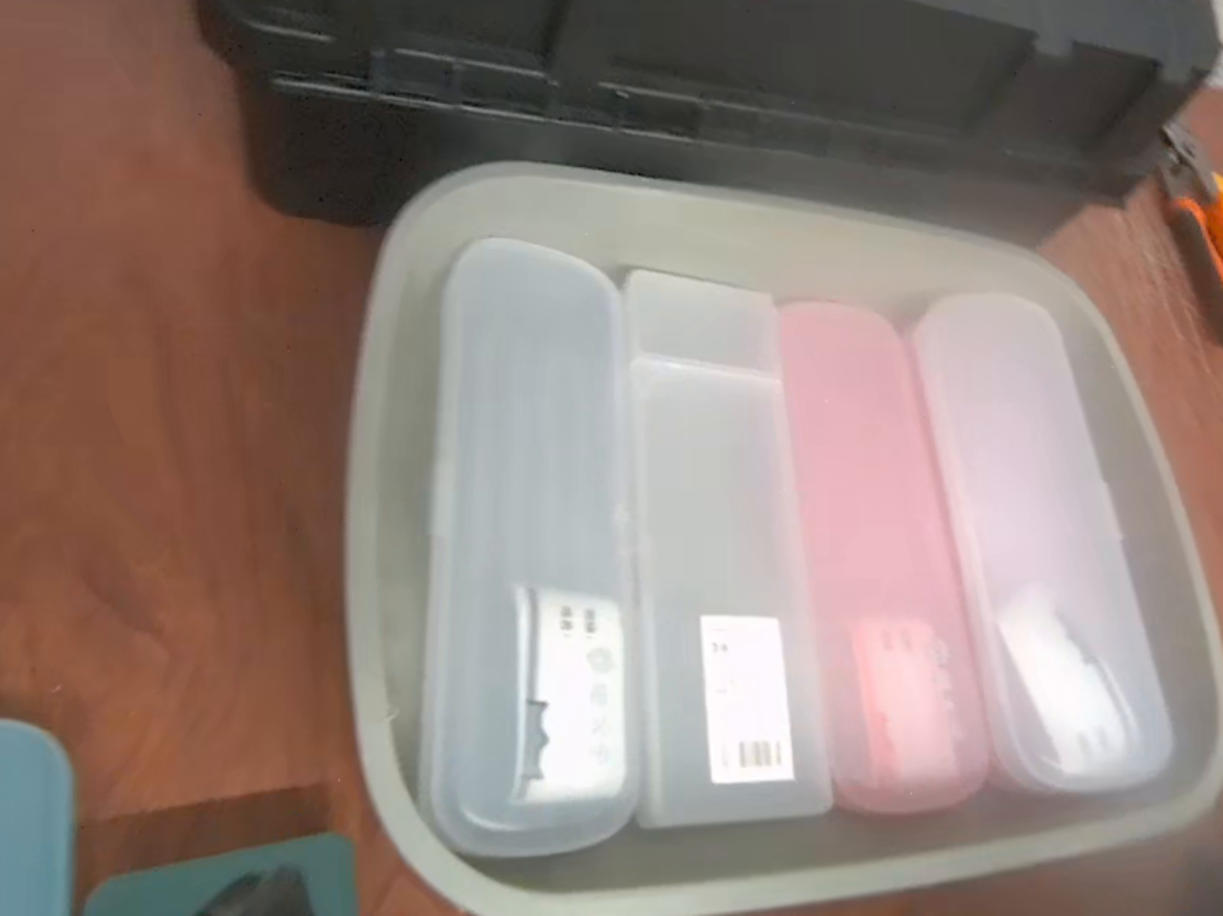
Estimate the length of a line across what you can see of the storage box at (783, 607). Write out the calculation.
Physical size ≈ 26.4 cm
Edge pixels: (745, 194), (811, 902)
Apparent size = sqrt((811 - 745)^2 + (902 - 194)^2) = 711 px
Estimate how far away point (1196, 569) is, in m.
0.421
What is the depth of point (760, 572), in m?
0.373
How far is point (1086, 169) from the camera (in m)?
0.443
